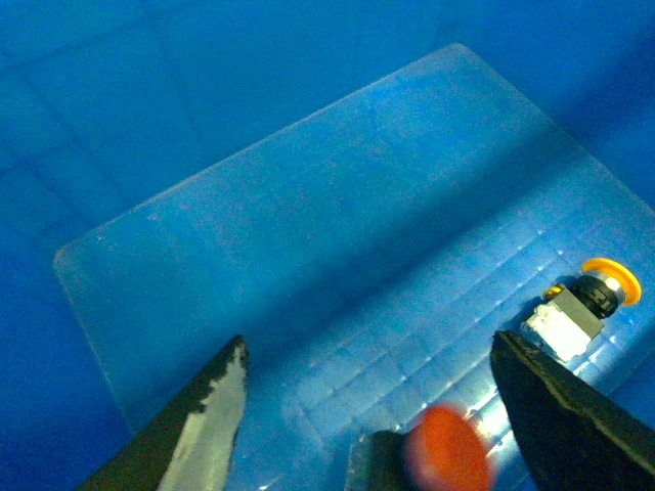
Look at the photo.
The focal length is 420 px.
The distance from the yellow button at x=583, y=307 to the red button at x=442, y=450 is 14.7 centimeters.
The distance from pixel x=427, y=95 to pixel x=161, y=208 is 23.5 centimeters.
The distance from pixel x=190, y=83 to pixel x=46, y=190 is 10.3 centimeters.
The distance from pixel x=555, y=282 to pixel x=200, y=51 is 27.3 centimeters.
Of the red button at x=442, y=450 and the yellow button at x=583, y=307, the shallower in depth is the red button.
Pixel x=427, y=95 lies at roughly 35.5 centimeters from the camera.
